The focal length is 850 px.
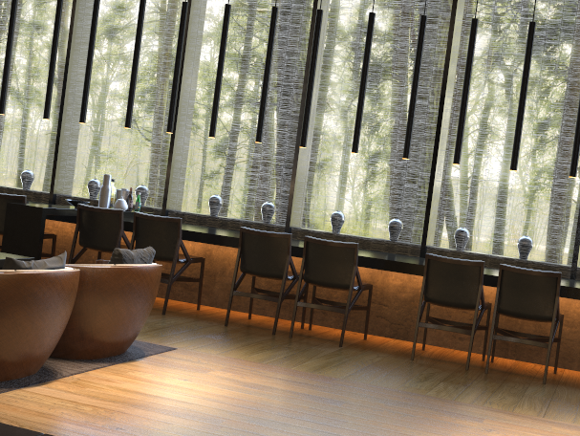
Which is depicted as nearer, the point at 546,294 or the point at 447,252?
the point at 546,294

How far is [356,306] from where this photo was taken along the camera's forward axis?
7.01 metres

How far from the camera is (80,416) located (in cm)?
402

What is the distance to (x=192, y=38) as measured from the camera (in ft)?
31.7

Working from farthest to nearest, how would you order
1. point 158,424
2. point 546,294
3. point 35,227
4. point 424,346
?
point 35,227, point 424,346, point 546,294, point 158,424

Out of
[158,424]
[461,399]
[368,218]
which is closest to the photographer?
[158,424]

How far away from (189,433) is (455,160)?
4.06 meters

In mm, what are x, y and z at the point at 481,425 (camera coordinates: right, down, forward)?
(1062, 1157, 4628)

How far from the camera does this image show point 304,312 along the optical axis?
24.0ft

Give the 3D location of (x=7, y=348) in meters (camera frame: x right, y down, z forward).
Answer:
(-1.41, 0.65, 4.37)

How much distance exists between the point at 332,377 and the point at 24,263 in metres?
2.09

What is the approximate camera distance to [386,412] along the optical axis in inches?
185

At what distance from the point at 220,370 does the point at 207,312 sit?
237 centimetres

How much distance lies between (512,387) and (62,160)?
641cm

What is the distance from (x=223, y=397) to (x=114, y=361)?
904mm

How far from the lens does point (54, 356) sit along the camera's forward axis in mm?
5180

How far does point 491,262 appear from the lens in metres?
8.28

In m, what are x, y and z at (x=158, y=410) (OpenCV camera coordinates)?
(-0.65, 0.95, 4.26)

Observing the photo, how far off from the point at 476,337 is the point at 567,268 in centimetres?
154

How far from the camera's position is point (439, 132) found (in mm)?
8449

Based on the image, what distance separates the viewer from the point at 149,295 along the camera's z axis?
5308 millimetres

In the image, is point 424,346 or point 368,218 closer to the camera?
point 424,346

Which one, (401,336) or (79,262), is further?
(79,262)
